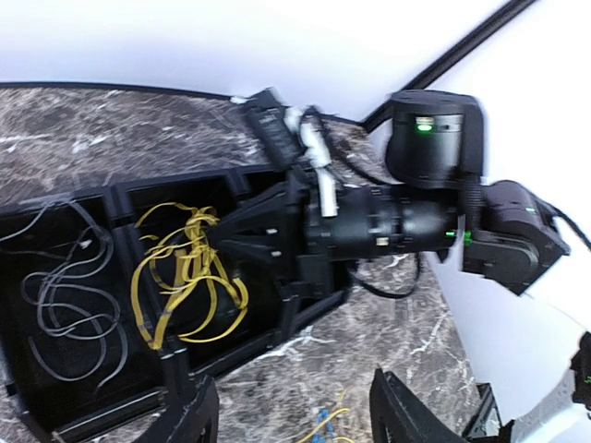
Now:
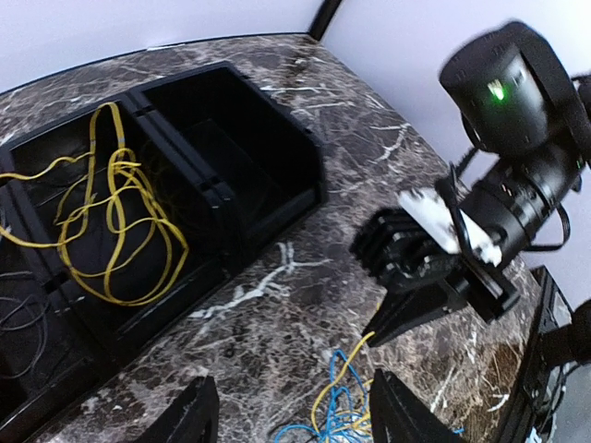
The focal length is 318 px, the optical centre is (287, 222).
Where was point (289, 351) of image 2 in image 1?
[290, 401]
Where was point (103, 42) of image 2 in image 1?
[200, 78]
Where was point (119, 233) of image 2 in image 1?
[191, 281]
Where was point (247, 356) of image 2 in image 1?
[261, 398]
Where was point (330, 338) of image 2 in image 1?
[320, 399]
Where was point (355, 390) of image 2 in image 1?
[327, 441]
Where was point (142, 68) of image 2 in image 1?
[228, 120]
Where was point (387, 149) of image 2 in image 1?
[396, 258]
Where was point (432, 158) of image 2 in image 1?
[428, 272]
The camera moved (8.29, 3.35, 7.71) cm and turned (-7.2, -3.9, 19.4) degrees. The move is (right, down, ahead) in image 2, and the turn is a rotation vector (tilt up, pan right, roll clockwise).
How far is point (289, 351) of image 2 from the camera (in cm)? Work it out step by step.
Same point in image 1: (290, 401)
Lens distortion: too large to triangulate
Estimated depth ≈ 25.5 cm
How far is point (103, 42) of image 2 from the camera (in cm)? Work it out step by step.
Same point in image 1: (200, 78)
Lens distortion: too large to triangulate
Estimated depth ≈ 35.6 cm
